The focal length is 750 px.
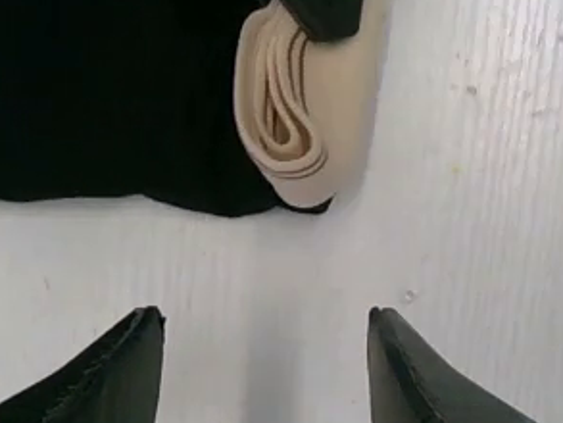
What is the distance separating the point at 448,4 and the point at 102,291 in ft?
0.447

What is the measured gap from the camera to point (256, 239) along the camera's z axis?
227 millimetres

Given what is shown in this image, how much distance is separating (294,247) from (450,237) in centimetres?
4.7

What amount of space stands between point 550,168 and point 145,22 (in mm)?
129

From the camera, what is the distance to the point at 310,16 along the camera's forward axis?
17.7 centimetres

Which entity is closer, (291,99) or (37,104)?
(291,99)

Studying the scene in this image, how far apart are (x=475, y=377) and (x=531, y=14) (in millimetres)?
111

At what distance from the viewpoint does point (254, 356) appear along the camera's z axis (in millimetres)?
227

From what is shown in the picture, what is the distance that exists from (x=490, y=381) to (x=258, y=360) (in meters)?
0.070

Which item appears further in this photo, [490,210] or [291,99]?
[490,210]

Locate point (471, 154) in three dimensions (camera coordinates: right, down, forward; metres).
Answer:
(0.057, -0.017, 0.224)

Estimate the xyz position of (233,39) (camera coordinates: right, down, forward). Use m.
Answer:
(-0.014, -0.051, 0.221)

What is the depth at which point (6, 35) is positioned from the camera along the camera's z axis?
226 millimetres

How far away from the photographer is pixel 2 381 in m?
0.233

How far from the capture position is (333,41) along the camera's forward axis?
0.618 ft

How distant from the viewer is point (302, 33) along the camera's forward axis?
18.7 centimetres

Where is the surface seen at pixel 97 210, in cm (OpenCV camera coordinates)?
(-5.6, 0.0, 23.0)

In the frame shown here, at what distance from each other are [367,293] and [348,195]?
0.099ft

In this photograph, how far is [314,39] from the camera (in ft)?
0.610

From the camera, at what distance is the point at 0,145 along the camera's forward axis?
0.230 metres
